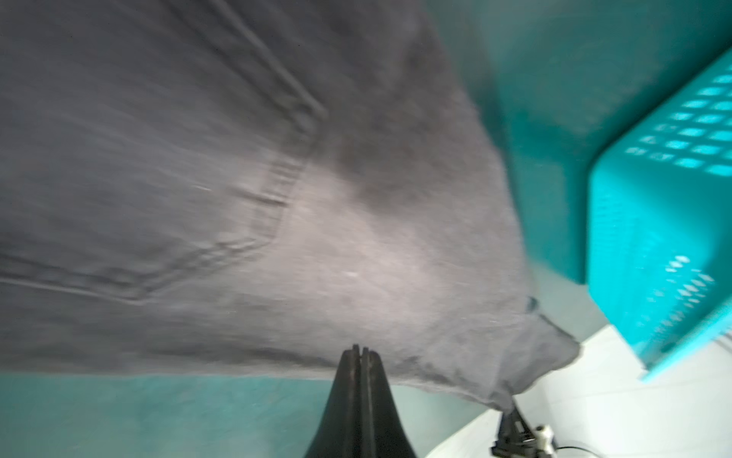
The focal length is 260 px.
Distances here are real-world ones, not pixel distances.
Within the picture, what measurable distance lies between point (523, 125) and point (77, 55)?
0.613ft

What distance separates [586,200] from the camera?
0.217 meters

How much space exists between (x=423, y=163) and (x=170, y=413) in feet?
0.775

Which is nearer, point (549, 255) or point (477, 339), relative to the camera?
point (549, 255)

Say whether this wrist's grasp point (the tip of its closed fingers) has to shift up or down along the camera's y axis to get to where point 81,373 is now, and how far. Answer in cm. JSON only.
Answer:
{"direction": "down", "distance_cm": 2.2}

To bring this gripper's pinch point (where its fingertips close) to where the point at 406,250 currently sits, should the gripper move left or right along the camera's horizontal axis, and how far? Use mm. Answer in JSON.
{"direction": "right", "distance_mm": 27}

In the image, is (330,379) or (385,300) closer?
(385,300)

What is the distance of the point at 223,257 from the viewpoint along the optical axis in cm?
12.3

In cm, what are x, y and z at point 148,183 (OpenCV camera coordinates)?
(-7.9, -1.4, 9.4)

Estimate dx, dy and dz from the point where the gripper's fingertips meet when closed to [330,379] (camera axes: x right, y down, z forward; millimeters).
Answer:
(-31, 84, 141)

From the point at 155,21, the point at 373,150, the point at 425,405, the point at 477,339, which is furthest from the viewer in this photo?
the point at 425,405

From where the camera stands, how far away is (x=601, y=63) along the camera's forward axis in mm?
141

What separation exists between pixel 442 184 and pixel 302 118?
8.6 cm

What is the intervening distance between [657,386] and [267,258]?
80.9cm

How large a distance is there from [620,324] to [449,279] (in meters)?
0.255

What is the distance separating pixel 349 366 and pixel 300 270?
7.0 cm

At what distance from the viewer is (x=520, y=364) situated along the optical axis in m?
0.450

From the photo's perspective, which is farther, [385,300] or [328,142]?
[385,300]

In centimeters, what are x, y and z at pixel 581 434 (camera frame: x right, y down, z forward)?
(47.6, 43.1, 55.9)

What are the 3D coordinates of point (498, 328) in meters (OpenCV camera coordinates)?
(0.161, 0.117, 0.306)

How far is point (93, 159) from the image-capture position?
0.085m

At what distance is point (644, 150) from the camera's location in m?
0.164

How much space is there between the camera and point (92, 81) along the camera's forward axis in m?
0.075

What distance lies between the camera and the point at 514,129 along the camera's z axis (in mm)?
146

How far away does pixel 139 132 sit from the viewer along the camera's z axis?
3.35 inches

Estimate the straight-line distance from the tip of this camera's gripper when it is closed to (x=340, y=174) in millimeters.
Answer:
79

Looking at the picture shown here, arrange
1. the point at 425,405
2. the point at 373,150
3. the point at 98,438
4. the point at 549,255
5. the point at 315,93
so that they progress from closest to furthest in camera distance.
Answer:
the point at 315,93 < the point at 373,150 < the point at 98,438 < the point at 549,255 < the point at 425,405
